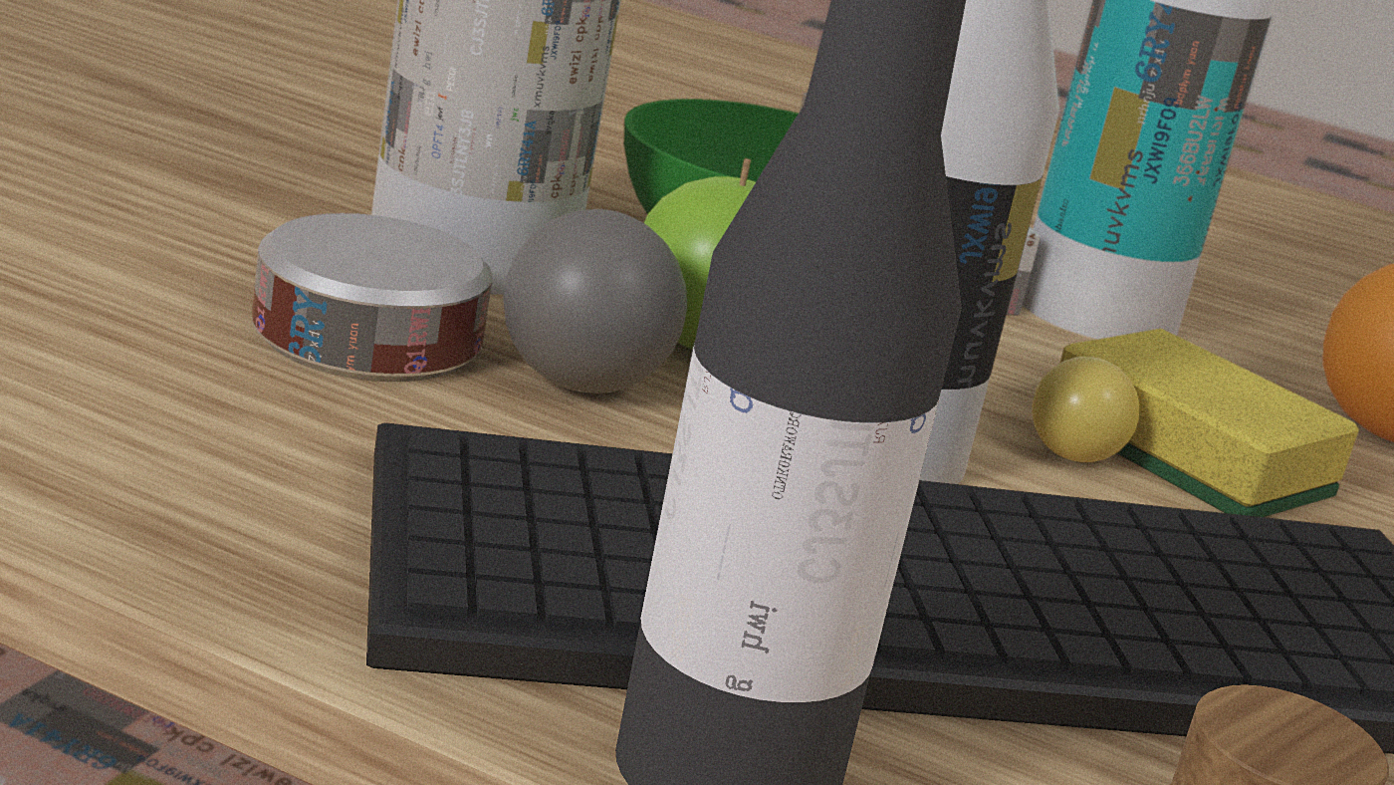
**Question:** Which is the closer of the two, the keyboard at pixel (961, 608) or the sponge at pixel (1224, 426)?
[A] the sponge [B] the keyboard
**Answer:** [B] the keyboard

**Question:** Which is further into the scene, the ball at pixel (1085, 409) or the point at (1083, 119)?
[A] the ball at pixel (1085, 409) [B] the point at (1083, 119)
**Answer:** [B] the point at (1083, 119)

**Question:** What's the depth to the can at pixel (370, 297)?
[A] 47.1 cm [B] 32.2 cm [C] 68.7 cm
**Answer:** [C] 68.7 cm

